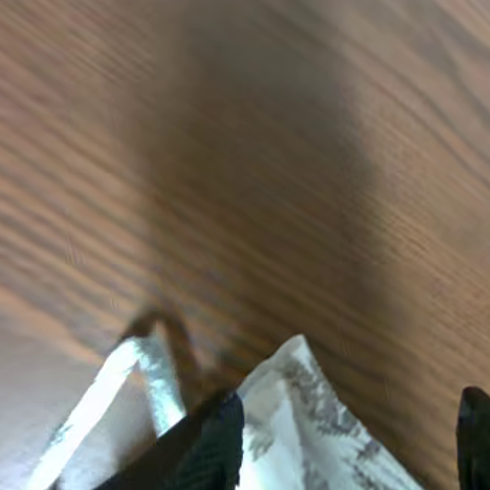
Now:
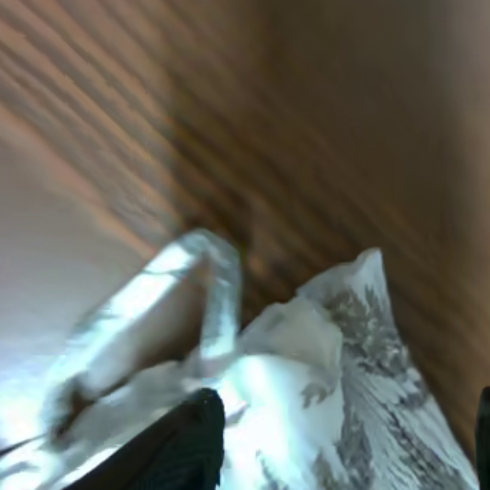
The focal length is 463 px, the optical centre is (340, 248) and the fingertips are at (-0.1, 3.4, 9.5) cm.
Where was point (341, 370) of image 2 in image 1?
[298, 434]
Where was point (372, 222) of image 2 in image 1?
[289, 321]
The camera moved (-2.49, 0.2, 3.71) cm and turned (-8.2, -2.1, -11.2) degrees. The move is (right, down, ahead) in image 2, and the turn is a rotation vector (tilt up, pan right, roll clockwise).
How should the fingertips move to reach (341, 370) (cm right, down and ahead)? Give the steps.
In image 1: (298, 434)
Lens distortion: small
Corrected for the turn = (298, 434) rotated by (8.2, 2.1, 11.2) degrees = (289, 351)
Parallax in x = 289 - 341 = -52 px
Pixels from centre = 289 - 340 = -51 px
Depth = (focal length * move right - pixels from centre * move ahead) / parallax = (463 * (-2.49) - (-51) * 3.71) / (-52) = (-1152.87 - (-189.21)) / (-52) = -963.66 / (-52) = 18.5 cm
Right of the camera = (x - centre x) * depth / focal length = (341 - 340) * 18.5 / 463 = 0.0 cm
Down from the camera = (y - centre y) * depth / focal length = (370 - 248) * 18.5 / 463 = 4.9 cm
Offset = (right, down, depth) - fingertips = (0.0, 4.9, 18.5) - (-0.1, 3.4, 9.5) = (0.1, 1.5, 9.0) cm
Would closing now pinch that exact spot? no
